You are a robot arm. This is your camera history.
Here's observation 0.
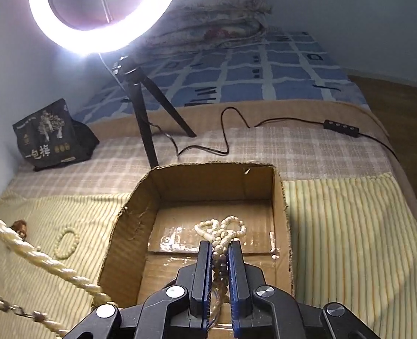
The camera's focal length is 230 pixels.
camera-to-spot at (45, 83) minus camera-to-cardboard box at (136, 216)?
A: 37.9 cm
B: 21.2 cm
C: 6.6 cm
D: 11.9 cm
A
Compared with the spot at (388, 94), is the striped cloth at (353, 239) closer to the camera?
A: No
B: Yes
B
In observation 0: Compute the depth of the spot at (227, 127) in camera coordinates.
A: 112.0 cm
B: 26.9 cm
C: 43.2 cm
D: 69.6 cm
C
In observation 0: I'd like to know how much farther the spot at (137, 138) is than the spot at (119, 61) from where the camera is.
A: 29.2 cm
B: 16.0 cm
B
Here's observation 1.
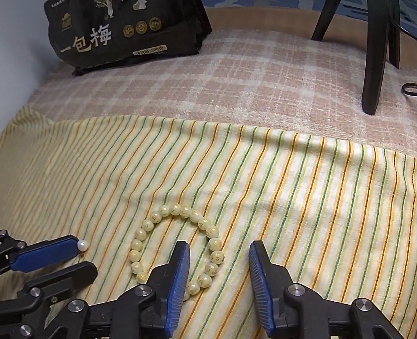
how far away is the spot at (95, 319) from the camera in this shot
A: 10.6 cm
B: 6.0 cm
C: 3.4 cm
B
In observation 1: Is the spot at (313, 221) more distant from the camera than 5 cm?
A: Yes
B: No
A
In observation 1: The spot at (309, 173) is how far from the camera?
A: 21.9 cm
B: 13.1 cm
B
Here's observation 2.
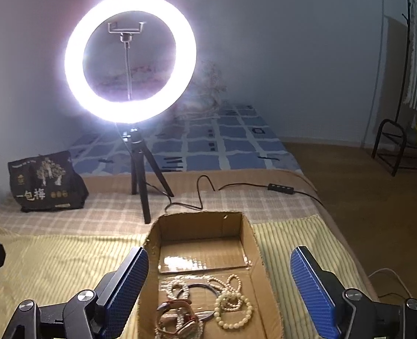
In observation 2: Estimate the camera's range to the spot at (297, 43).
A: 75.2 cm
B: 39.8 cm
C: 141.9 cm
C
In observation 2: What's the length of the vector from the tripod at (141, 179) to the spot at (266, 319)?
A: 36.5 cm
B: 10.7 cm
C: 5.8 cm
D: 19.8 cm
A
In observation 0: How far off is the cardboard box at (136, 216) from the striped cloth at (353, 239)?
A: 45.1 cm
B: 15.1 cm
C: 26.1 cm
C
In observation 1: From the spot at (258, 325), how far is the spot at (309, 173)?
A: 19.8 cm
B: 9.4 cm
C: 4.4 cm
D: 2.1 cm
B
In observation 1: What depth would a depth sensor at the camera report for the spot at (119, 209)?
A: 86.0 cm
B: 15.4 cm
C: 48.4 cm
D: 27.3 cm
B
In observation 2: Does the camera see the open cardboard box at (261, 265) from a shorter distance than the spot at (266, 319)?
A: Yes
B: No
B
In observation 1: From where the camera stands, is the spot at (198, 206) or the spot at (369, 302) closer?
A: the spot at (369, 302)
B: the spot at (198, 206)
A
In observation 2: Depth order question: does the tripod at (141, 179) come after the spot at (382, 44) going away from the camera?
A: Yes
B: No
B
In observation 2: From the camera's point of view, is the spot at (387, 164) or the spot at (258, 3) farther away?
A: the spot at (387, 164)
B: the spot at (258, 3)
A
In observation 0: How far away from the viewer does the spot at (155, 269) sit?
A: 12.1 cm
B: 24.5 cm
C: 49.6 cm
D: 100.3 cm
B
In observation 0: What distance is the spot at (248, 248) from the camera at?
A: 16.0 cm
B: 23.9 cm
B
